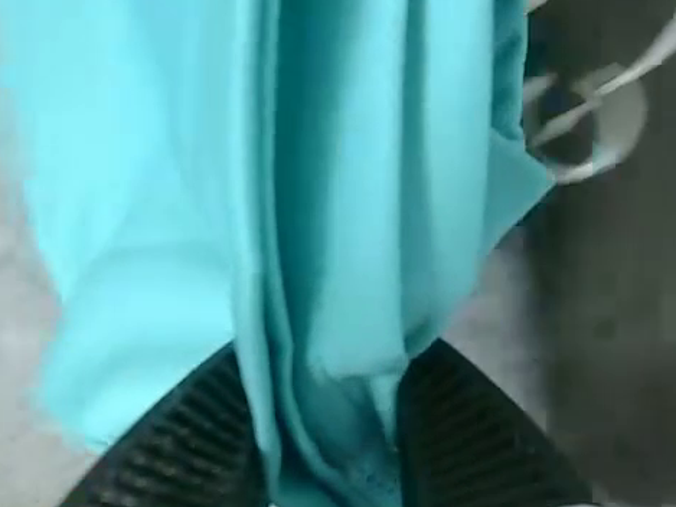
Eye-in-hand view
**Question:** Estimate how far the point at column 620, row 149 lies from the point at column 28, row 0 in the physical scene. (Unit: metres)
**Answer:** 0.168

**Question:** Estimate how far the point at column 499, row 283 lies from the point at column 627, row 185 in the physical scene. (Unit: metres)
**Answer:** 0.050

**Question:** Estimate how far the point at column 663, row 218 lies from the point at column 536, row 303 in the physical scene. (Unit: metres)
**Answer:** 0.044

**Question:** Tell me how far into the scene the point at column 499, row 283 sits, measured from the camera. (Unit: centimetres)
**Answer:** 20.2

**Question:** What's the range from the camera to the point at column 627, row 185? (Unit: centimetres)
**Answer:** 16.8

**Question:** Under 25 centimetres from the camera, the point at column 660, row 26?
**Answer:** yep

